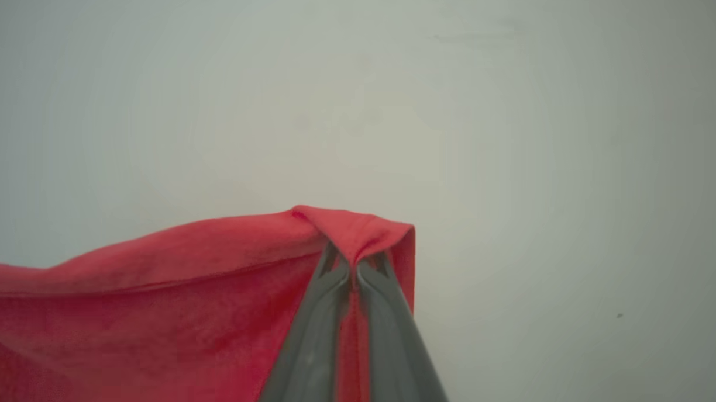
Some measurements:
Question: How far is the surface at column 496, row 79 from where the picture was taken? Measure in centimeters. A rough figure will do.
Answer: 31

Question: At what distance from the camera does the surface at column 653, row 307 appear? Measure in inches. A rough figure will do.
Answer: 11

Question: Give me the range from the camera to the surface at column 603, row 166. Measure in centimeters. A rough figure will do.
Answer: 28

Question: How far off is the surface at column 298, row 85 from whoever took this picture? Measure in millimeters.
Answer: 350

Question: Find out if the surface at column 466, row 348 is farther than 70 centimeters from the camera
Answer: no

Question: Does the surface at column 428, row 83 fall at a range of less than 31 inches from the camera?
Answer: yes

